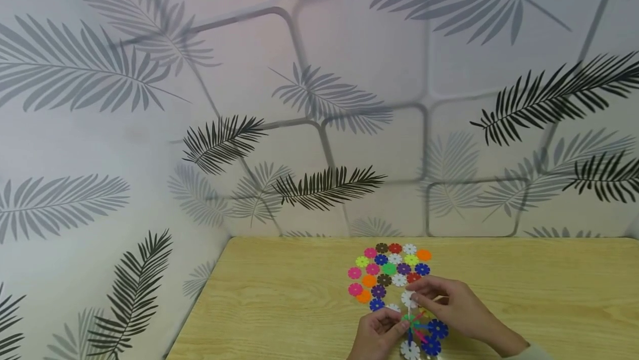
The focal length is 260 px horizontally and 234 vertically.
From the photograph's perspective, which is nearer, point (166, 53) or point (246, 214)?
point (166, 53)

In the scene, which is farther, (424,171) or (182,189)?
(182,189)

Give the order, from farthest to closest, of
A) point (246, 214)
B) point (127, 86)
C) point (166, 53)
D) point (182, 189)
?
1. point (246, 214)
2. point (182, 189)
3. point (127, 86)
4. point (166, 53)

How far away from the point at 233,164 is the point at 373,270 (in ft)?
1.42

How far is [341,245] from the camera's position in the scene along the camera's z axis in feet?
2.30

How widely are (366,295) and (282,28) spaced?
593 millimetres

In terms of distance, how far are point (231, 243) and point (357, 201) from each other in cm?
42.3

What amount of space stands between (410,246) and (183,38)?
2.186 ft

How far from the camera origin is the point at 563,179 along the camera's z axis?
499 mm

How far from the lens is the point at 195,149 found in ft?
1.91

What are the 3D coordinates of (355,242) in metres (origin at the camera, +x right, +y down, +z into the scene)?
(0.096, 0.184, 0.699)

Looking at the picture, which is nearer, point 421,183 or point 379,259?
point 421,183

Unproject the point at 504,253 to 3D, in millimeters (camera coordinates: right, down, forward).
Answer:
(415, 182, 588)

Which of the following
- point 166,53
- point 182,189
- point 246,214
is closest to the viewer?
point 166,53

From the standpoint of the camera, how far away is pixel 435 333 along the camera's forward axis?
45.2 centimetres

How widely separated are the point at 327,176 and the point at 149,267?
1.469ft

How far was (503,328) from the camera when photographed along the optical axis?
14.92 inches

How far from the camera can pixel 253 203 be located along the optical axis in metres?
0.69

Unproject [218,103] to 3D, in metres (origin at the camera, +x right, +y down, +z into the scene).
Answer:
(-0.191, -0.160, 0.494)

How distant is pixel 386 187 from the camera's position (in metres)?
0.59

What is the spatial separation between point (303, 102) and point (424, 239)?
1.573 feet

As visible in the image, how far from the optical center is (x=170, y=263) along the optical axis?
61.9 centimetres

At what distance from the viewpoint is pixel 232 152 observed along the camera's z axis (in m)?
0.57
